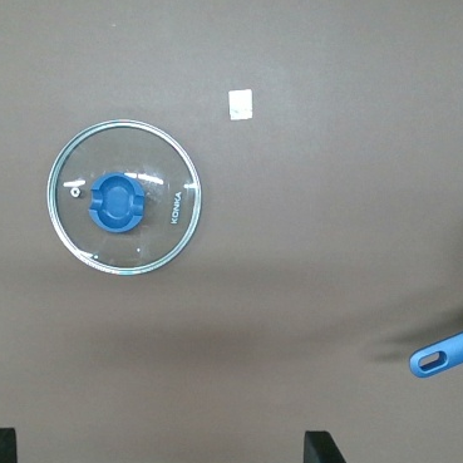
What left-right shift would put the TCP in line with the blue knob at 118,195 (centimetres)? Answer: left 6.7 centimetres
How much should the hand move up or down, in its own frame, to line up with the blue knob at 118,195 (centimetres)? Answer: up 9.5 centimetres
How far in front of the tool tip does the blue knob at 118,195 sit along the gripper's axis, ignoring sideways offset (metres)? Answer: ~0.347 metres
